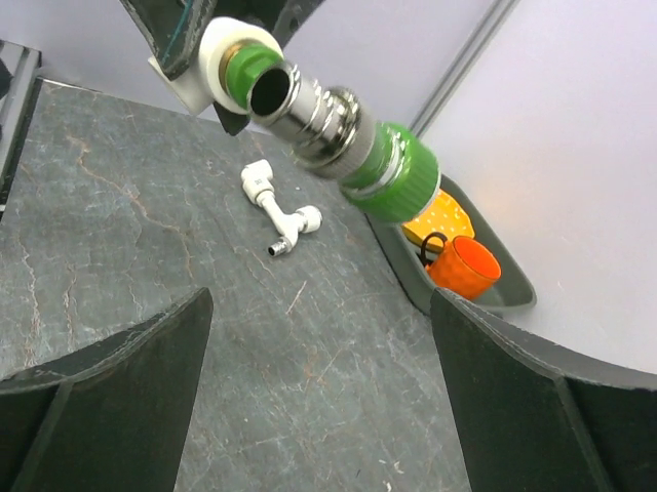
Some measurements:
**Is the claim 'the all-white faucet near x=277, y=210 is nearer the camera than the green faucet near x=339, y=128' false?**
Yes

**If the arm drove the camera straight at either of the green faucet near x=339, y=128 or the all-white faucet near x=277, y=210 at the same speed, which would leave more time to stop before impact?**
The all-white faucet

